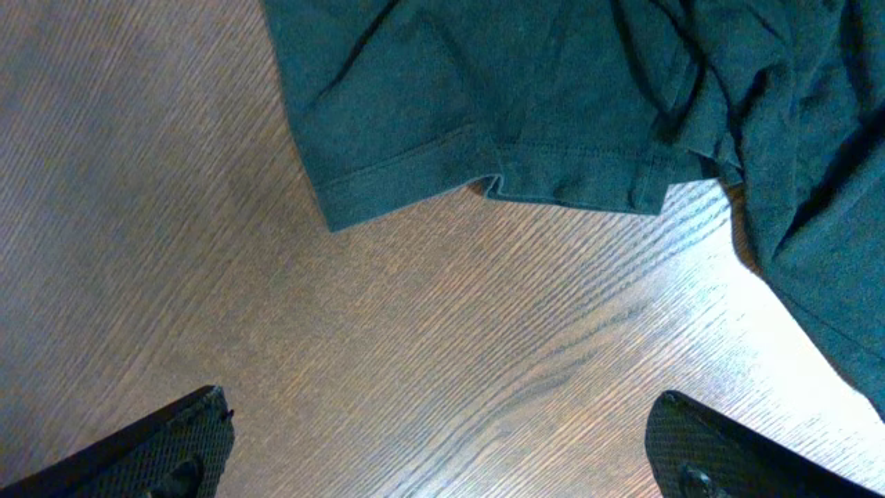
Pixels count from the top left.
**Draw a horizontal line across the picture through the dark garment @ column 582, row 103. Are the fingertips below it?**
Yes

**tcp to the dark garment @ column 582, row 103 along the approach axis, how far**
About 13.3 cm

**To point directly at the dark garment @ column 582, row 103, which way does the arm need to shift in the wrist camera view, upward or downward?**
Up

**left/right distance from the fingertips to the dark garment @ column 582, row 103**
Right 6.2 cm

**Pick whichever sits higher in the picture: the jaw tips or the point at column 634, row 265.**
The point at column 634, row 265

